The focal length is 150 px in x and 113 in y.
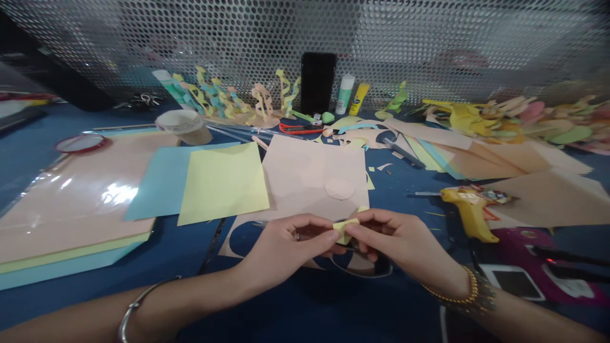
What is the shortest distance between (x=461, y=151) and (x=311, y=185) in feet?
1.18

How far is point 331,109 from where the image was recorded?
0.45 metres

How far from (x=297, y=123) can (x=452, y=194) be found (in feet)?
1.25

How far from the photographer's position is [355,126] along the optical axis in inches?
14.89

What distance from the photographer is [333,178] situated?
291 millimetres

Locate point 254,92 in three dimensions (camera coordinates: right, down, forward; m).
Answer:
(-0.115, -0.229, 0.327)

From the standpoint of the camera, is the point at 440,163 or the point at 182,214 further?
the point at 440,163

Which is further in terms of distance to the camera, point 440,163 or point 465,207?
point 440,163

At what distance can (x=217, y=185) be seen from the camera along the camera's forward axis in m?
0.26

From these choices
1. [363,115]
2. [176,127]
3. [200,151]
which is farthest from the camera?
[363,115]

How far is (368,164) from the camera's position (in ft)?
1.05

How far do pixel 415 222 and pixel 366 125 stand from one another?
1.027 ft

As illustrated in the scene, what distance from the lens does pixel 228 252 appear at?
0.21 m

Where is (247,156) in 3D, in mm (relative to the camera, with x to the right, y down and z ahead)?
(-124, -42, 313)

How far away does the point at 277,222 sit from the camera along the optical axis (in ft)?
0.58

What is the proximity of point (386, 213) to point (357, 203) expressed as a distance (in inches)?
3.12

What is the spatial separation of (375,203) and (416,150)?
21.4 centimetres

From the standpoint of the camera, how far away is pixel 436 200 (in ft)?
0.89

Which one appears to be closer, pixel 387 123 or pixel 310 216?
pixel 310 216

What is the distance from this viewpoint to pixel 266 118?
1.299 feet

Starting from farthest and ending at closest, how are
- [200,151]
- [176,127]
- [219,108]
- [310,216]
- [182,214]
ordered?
[219,108] > [200,151] > [176,127] > [182,214] > [310,216]

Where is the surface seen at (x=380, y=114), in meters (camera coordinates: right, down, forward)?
(0.210, -0.219, 0.435)

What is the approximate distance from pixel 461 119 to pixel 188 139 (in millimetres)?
666
